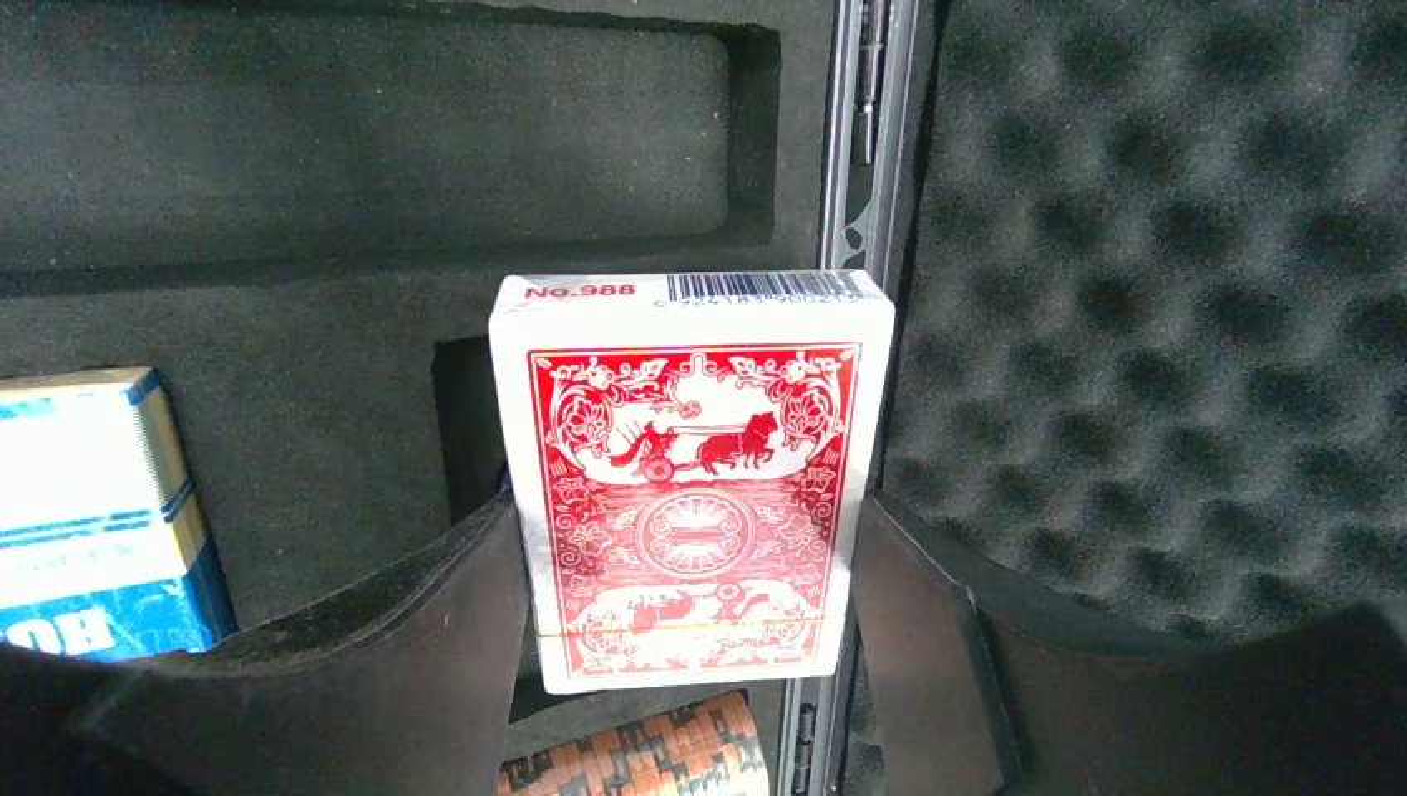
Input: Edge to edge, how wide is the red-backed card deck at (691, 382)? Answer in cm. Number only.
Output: 6.3
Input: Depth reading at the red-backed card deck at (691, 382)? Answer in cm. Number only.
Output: 11.7
